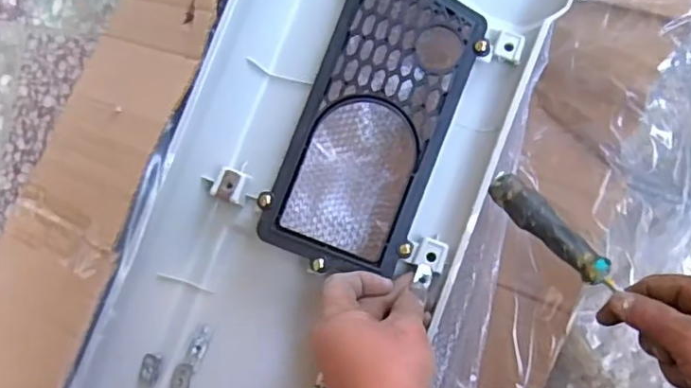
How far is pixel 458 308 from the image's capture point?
1.769 feet

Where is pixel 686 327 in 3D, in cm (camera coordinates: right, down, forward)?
(21.3, 8.4, 36.2)

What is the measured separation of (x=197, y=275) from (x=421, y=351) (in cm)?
22.4

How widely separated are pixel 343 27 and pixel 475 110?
0.445 ft

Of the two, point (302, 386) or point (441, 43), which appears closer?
point (302, 386)

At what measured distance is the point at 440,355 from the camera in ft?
1.762

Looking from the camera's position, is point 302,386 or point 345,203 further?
point 345,203

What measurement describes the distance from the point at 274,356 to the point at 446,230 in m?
0.191

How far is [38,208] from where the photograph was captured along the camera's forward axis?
49.9 centimetres

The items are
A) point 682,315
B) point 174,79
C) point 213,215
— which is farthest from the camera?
point 213,215

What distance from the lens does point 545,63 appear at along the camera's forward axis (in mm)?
564

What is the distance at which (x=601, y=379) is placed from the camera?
0.541 m

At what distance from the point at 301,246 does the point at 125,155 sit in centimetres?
15.3

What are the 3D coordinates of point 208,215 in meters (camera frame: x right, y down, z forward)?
(-0.119, 0.019, 0.537)

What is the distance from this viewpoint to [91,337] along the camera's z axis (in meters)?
0.460

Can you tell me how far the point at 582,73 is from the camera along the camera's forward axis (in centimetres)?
53.6

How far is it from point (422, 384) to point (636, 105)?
301mm

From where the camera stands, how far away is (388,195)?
23.12 inches

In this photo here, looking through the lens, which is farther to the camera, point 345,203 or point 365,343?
point 345,203

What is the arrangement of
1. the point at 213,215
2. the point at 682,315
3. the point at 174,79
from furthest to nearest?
the point at 213,215
the point at 174,79
the point at 682,315

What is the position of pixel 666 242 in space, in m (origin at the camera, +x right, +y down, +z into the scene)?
(0.305, 0.046, 0.554)

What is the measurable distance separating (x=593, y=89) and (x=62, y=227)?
1.501 feet

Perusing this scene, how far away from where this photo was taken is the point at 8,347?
0.468m
